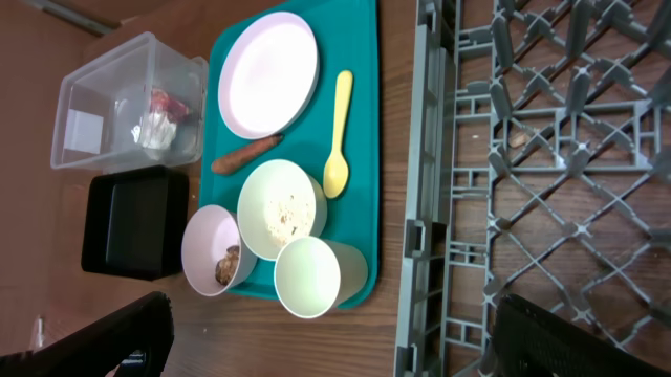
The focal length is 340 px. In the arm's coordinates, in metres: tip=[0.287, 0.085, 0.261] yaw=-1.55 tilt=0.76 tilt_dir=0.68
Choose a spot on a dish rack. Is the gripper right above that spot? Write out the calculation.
Dish rack: at (588, 122)
Spot straight below the gripper: (473, 260)
Gap right in the image ≈ 0.096 m
Gap up in the image ≈ 0.116 m
Image right, in the arm's axes = (cos(yaw), sin(yaw)) = (cos(-1.55), sin(-1.55)) = (0.021, -1.000)
Image up, in the arm's axes = (-sin(yaw), cos(yaw)) = (1.000, 0.021)
Move = gap right × image right + gap up × image up = 0.096 × (0.021, -1.000) + 0.116 × (1.000, 0.021) = (0.118, -0.094) m
Goal = tip + move = (0.287, 0.085) + (0.118, -0.094) = (0.405, -0.009) m
Length of the move = √(0.118² + (-0.094)²) = 0.151 m
Lined up (within 0.02 m)? 0.151 ≥ 0.02, so no
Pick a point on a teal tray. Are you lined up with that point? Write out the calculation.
Teal tray: at (341, 20)
Spot straight below the gripper: (473, 260)
Gap right in the image ≈ -0.148 m
Gap up in the image ≈ 0.303 m
Image right, in the arm's axes = (cos(yaw), sin(yaw)) = (cos(-1.55), sin(-1.55)) = (0.021, -1.000)
Image up, in the arm's axes = (-sin(yaw), cos(yaw)) = (1.000, 0.021)
Move = gap right × image right + gap up × image up = -0.148 × (0.021, -1.000) + 0.303 × (1.000, 0.021) = (0.300, 0.154) m
Goal = tip + move = (0.287, 0.085) + (0.300, 0.154) = (0.587, 0.239) m
Length of the move = √(0.300² + 0.154²) = 0.337 m
Lined up (within 0.02 m)? 0.337 ≥ 0.02, so no
